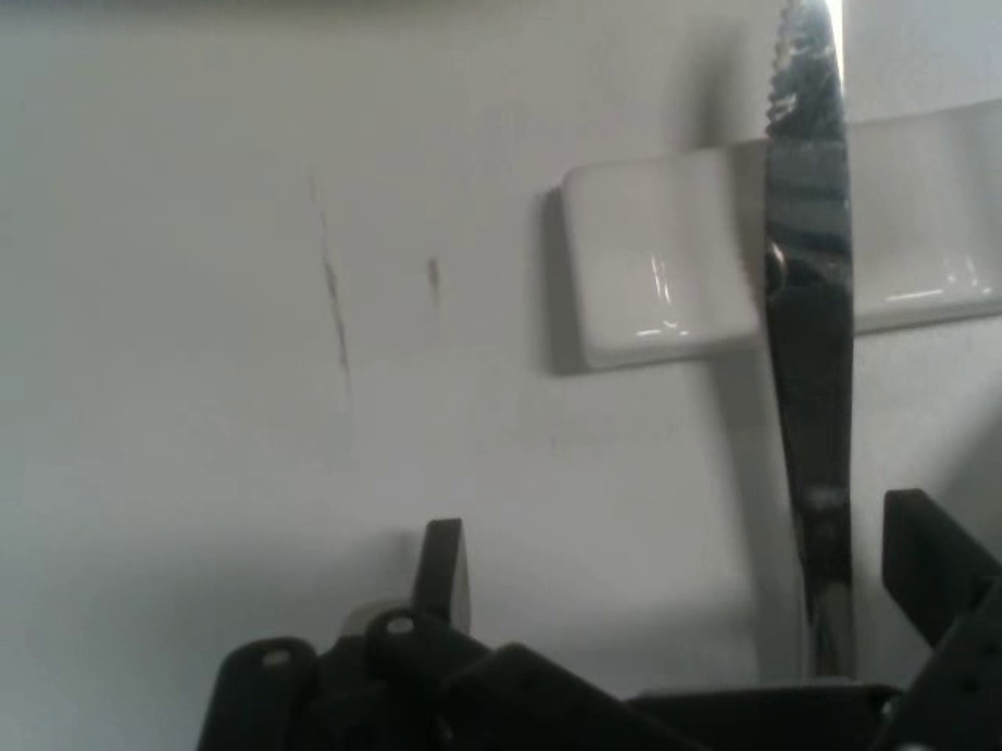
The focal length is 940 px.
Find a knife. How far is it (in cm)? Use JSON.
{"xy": [808, 219], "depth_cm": 18.9}
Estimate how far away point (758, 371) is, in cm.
21.1
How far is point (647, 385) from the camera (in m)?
0.21
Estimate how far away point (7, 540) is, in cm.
22.2
